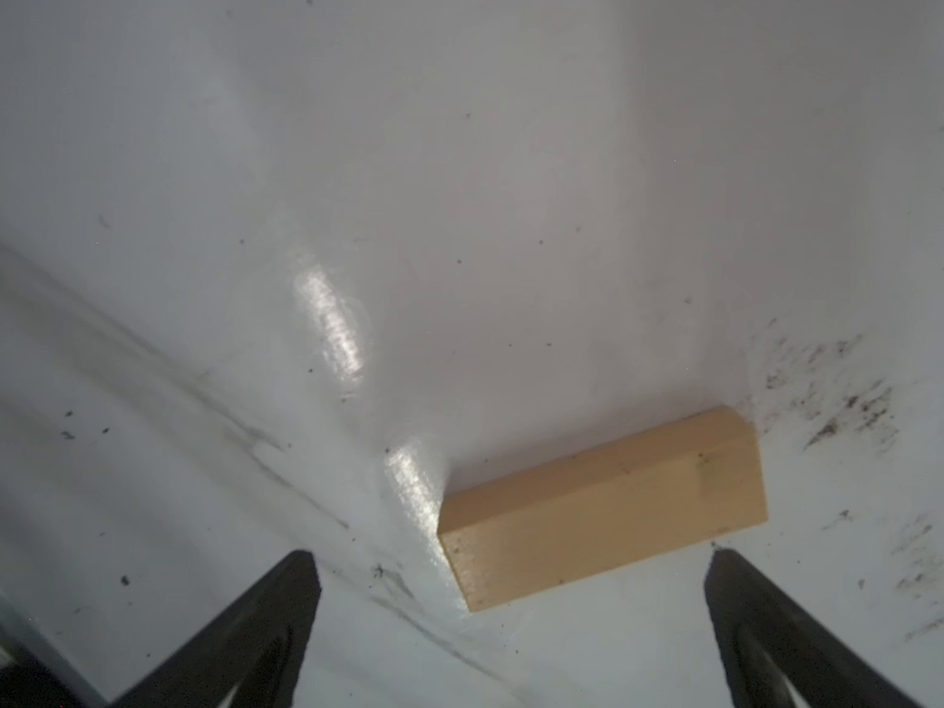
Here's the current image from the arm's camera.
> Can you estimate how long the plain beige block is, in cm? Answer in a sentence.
Based on the photo, the length of the plain beige block is estimated at 8.6 centimetres.
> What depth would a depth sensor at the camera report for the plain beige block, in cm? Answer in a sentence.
The plain beige block has a depth from the camera of 10.8 centimetres.
